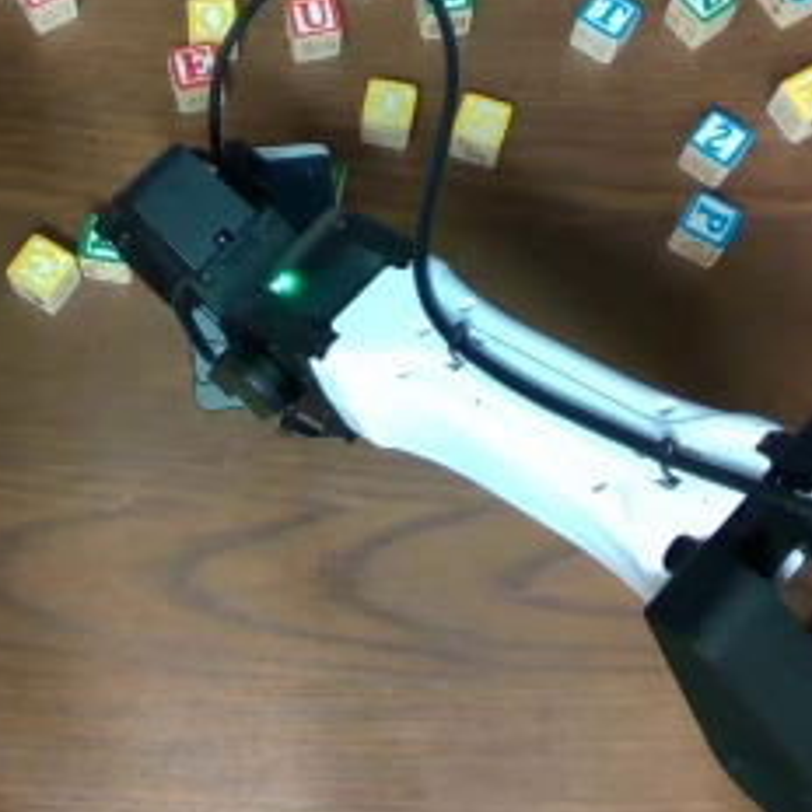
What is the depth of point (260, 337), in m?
0.617
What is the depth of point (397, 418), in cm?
58.9
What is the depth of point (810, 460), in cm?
47.7
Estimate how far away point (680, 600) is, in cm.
46.4
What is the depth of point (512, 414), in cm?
54.1
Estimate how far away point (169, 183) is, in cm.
68.1
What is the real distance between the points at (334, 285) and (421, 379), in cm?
6.5
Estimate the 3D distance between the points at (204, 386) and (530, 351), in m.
0.277
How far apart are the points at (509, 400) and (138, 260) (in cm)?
22.1
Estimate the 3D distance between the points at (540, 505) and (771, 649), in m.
0.107
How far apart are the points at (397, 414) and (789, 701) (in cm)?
17.9
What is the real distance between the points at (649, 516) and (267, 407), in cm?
18.3
